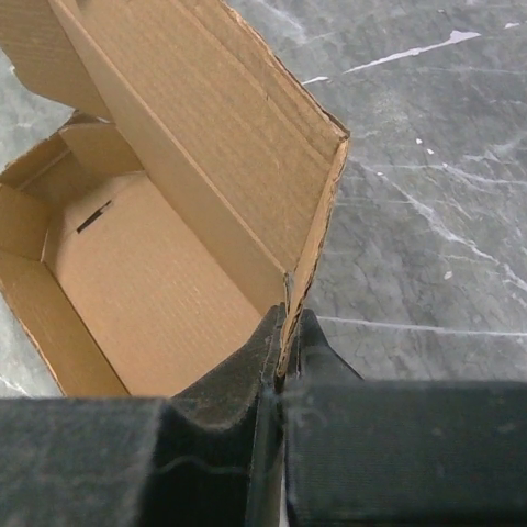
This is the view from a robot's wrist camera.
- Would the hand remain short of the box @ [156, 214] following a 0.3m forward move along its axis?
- no
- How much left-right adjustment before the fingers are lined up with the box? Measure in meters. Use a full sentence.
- The side offset from the fingertips to the box works out to 0.094m left.
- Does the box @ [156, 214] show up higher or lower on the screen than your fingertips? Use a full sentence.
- In the picture, the box @ [156, 214] appears higher than the fingertips.
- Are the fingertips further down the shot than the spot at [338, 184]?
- Yes.
